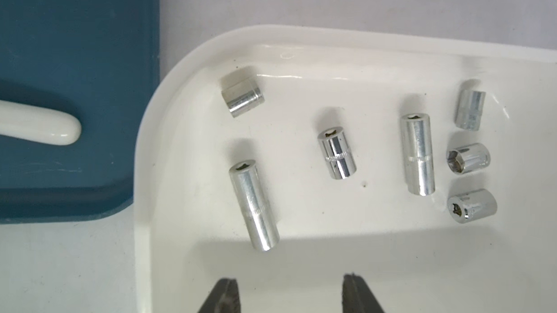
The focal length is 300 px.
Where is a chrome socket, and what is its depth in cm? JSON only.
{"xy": [472, 205], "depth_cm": 20.0}
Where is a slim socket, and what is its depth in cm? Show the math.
Pixel: (413, 123)
Edges: (414, 113), (421, 195)
Size in the image = √((421 - 414)² + (195 - 113)²) = 82 px
True size ≈ 4.9 cm
Depth = focal length · true size / size in the image = 300 · 4.9 / 82 = 17.9 cm
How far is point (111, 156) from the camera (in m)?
0.16
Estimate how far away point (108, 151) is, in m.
0.16
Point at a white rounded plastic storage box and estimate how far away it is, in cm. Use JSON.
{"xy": [488, 291], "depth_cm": 20.2}
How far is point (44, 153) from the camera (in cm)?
15.3
